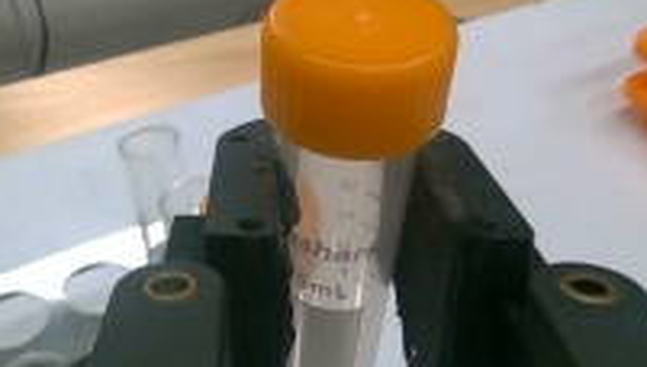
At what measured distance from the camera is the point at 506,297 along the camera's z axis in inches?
3.16

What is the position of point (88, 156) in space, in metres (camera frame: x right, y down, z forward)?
(-0.117, -0.014, 0.340)

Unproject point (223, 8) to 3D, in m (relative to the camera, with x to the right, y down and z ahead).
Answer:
(-0.289, -0.504, 1.985)

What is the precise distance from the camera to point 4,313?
0.170 meters

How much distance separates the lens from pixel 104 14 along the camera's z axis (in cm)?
191.0

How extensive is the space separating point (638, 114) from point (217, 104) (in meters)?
0.236

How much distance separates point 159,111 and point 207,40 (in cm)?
12.7

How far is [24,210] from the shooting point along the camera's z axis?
0.305 m

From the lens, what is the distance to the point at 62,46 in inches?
68.95

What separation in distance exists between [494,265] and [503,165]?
29.0cm

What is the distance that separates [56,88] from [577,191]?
306 millimetres

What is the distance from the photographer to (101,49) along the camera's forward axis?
5.745 feet

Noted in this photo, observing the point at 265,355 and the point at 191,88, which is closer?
the point at 265,355

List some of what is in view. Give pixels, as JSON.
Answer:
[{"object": "empty clear tube", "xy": [149, 175]}, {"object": "orange cap", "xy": [355, 156]}]

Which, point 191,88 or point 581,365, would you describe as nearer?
point 581,365

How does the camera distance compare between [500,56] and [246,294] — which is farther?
[500,56]

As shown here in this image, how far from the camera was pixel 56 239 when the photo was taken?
11.50 inches

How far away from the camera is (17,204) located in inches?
12.15
